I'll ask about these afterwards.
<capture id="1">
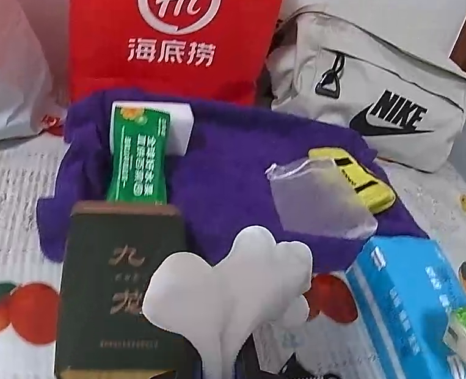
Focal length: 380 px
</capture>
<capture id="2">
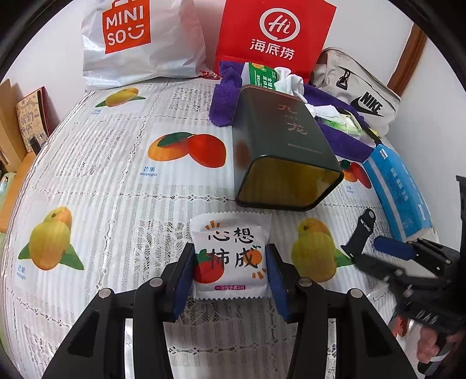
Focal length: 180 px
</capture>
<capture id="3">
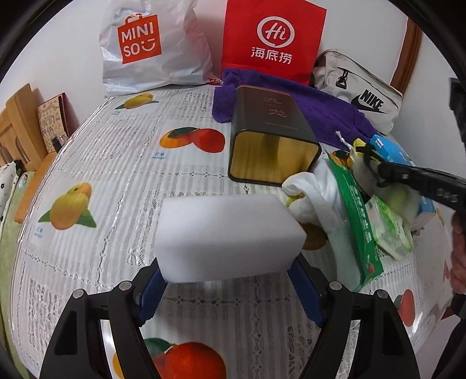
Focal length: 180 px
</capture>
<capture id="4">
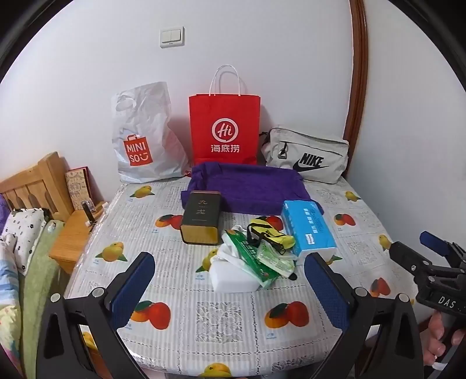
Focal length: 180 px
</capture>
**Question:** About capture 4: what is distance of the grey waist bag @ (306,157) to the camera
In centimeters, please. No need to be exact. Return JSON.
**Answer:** {"estimate_cm": 59}

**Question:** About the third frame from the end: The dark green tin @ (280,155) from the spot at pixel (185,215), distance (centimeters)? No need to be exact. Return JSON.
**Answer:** {"estimate_cm": 8}

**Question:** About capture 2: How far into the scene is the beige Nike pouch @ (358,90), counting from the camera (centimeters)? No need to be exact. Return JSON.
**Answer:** {"estimate_cm": 31}

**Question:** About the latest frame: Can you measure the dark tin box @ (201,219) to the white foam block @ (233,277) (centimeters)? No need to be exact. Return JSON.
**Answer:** {"estimate_cm": 14}

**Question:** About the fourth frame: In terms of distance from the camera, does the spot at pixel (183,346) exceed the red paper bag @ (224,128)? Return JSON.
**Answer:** {"estimate": false}

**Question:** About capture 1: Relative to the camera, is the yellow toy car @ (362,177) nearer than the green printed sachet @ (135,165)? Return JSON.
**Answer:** {"estimate": false}

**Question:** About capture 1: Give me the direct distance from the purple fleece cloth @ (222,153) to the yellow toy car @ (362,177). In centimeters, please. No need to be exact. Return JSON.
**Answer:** {"estimate_cm": 16}

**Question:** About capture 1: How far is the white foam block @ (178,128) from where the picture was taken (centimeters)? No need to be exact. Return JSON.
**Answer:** {"estimate_cm": 37}

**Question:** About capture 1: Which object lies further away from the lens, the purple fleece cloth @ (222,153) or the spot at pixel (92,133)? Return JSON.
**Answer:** {"estimate": "purple fleece cloth @ (222,153)"}

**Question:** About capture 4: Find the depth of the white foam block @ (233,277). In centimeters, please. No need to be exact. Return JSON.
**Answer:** {"estimate_cm": 28}

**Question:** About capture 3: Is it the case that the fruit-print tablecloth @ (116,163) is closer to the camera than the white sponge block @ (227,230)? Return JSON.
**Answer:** {"estimate": false}

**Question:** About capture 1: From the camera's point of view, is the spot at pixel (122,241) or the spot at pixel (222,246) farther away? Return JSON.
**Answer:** {"estimate": "spot at pixel (222,246)"}

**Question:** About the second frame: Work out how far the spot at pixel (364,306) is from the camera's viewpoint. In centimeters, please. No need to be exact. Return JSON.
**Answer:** {"estimate_cm": 5}

